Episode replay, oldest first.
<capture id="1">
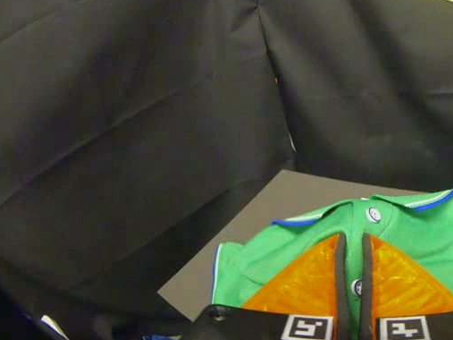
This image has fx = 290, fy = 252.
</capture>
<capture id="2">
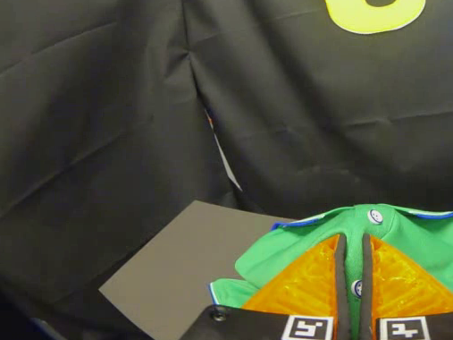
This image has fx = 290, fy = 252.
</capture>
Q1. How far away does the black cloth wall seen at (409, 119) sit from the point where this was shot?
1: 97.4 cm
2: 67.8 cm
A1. 2

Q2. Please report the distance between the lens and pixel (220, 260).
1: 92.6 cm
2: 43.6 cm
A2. 2

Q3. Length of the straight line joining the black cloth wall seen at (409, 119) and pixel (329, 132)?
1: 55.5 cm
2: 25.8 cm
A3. 2

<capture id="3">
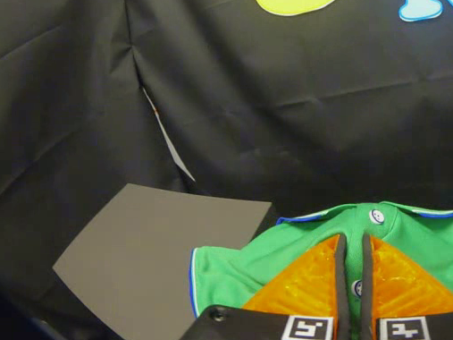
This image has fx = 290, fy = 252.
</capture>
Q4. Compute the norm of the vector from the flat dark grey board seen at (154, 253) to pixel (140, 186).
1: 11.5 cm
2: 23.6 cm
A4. 2

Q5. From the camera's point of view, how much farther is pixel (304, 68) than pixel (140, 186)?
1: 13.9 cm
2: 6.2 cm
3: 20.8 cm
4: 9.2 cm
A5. 1

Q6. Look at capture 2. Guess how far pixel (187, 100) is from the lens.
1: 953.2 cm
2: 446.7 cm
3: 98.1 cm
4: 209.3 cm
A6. 3

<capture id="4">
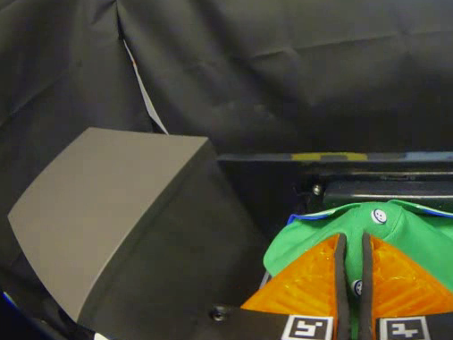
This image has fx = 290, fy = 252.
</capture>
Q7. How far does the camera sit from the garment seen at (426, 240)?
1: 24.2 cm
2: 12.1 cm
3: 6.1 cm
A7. 2

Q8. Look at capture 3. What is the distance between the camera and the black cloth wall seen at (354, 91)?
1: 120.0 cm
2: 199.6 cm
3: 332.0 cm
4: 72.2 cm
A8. 4

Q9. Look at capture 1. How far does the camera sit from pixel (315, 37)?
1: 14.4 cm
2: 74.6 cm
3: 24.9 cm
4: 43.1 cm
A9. 2

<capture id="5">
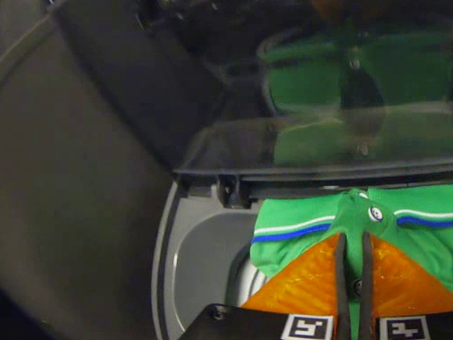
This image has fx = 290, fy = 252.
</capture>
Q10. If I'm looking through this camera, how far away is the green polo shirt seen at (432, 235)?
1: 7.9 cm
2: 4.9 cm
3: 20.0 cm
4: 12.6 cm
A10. 4

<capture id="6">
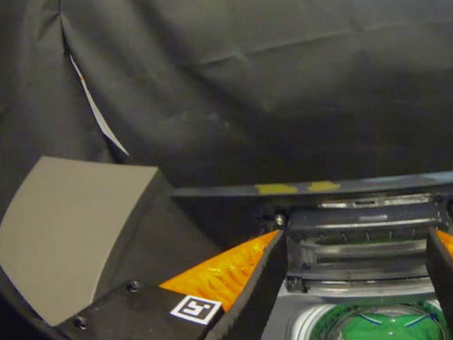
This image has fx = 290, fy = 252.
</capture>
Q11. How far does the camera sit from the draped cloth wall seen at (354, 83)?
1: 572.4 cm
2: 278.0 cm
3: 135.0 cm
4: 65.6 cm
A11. 4

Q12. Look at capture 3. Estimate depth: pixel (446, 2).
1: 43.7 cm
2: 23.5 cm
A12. 1

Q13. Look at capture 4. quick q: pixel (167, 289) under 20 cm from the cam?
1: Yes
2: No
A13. 2

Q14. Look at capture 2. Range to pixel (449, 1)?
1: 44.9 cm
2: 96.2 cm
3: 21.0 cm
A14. 1

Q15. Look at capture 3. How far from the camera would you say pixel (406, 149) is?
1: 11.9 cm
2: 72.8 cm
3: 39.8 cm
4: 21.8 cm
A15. 2

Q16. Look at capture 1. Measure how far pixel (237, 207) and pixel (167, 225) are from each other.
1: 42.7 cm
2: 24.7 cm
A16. 2

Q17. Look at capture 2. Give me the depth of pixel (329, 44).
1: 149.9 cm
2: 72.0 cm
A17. 2

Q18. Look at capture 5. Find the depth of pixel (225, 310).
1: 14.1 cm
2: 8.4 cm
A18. 2

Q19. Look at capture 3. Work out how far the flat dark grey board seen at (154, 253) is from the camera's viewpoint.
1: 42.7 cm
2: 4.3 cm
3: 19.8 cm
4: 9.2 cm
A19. 1

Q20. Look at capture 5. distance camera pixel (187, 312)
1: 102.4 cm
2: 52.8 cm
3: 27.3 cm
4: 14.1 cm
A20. 3

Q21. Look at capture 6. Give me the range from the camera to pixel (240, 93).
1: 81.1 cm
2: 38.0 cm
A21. 1

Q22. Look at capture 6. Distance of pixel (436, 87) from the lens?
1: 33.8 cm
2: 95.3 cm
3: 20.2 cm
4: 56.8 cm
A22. 4

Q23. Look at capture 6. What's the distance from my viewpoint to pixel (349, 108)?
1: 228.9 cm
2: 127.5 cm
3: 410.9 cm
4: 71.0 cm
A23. 4

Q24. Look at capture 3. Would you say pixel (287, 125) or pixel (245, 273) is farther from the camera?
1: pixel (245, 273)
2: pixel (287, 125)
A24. 2

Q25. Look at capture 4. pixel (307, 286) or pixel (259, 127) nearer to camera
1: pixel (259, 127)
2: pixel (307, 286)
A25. 2

